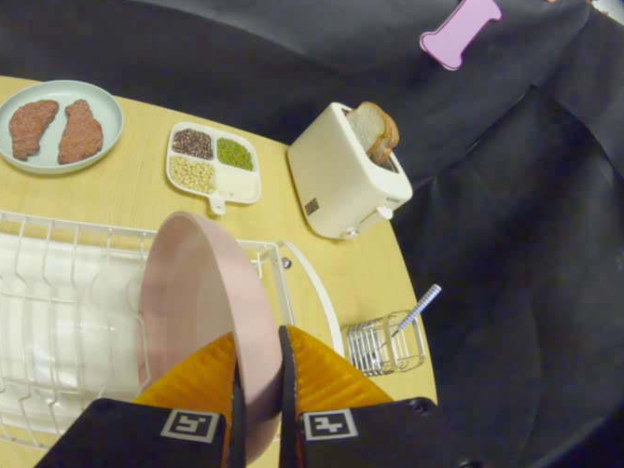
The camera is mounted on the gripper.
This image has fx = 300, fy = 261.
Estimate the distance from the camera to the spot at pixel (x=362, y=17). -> about 0.424 meters
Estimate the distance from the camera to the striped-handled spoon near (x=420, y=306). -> about 0.379 meters
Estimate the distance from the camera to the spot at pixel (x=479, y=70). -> about 0.592 meters
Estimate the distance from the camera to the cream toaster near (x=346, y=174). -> about 0.435 meters
